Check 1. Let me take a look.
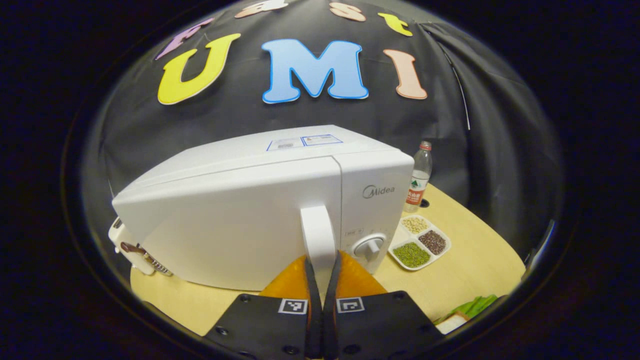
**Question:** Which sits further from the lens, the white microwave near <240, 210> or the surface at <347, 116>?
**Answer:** the surface at <347, 116>

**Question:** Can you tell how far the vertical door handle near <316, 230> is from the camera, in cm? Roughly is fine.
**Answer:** ~11 cm

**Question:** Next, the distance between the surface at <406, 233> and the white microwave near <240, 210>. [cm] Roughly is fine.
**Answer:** ~36 cm

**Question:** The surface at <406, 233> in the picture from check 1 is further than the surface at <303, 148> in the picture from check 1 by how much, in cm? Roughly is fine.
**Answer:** ~17 cm

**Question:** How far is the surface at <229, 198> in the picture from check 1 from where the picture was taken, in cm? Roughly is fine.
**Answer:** ~11 cm

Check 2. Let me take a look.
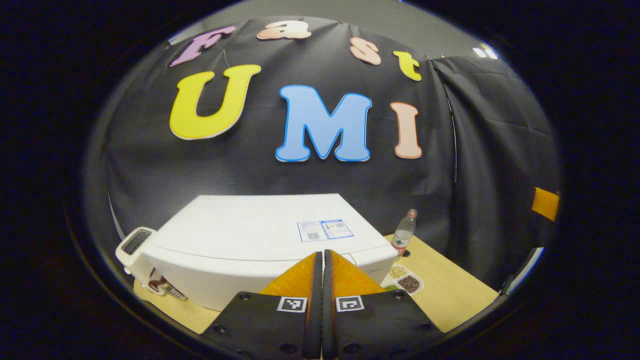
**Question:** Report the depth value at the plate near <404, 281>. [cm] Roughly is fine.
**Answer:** ~35 cm

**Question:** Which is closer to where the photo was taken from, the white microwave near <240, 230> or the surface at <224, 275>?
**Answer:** the surface at <224, 275>

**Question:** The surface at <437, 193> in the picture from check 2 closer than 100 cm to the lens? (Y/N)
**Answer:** Y

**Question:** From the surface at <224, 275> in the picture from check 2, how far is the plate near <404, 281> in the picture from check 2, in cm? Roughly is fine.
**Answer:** ~47 cm

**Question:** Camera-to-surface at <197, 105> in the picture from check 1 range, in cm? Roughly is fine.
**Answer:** ~33 cm

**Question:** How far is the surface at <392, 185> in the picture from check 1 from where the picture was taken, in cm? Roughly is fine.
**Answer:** ~13 cm

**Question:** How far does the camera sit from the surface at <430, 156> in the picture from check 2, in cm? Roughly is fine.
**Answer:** ~67 cm

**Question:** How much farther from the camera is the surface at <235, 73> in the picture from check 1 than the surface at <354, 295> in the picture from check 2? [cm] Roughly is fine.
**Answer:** 25 cm

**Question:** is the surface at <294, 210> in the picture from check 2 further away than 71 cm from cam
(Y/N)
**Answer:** N

